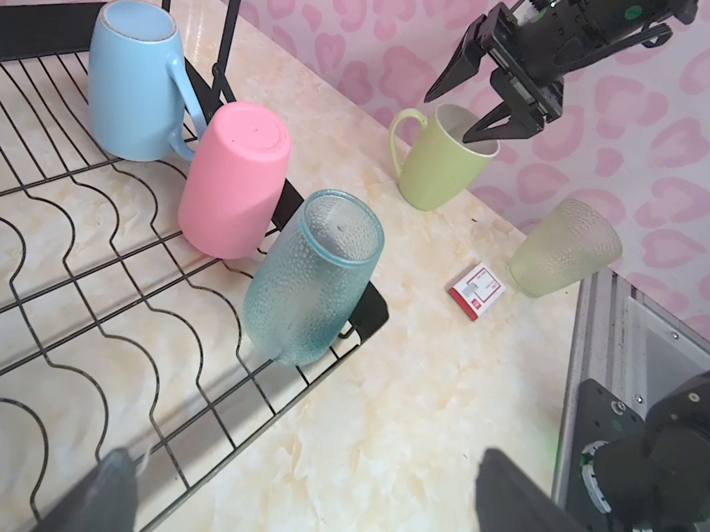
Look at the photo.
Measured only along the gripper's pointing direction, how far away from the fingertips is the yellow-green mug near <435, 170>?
roughly 15.6 inches
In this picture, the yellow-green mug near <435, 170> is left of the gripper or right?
right
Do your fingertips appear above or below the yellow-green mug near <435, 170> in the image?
below
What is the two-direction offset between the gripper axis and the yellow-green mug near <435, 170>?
5.9 inches to the right, 2.7 inches down
